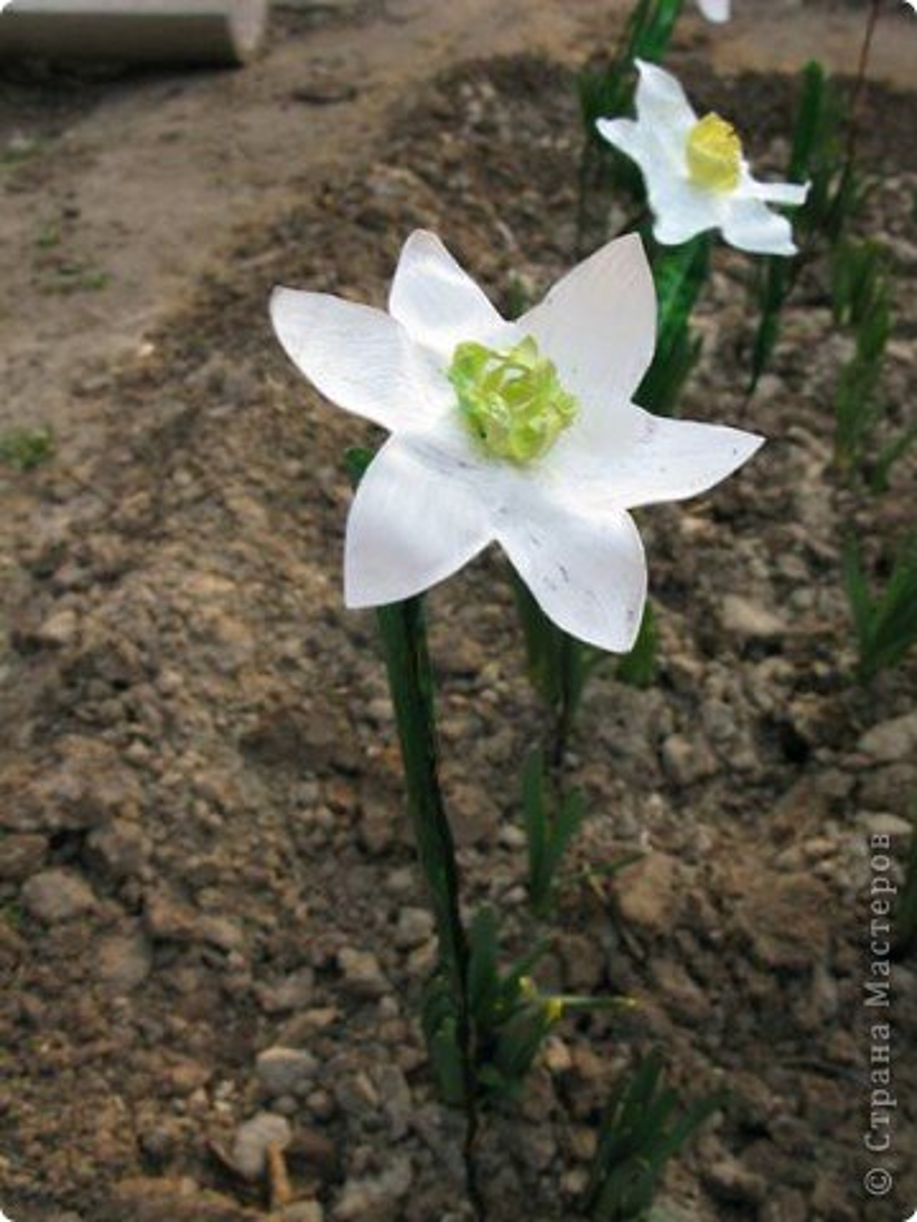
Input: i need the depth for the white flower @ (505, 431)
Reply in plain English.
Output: From the viewpoint of this photo, the white flower @ (505, 431) is 51.2 centimetres away.
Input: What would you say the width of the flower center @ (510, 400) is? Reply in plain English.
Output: The estimated width of the flower center @ (510, 400) is 3.0 centimetres.
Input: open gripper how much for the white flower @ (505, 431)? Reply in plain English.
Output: In reality, the white flower @ (505, 431) is 10.6 centimetres wide.
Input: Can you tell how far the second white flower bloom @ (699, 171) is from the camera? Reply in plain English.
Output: In this image, the depth of the second white flower bloom @ (699, 171) is roughly 68.2 centimetres.
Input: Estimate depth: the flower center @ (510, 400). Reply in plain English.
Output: The flower center @ (510, 400) sits 51.6 centimetres from the camera.
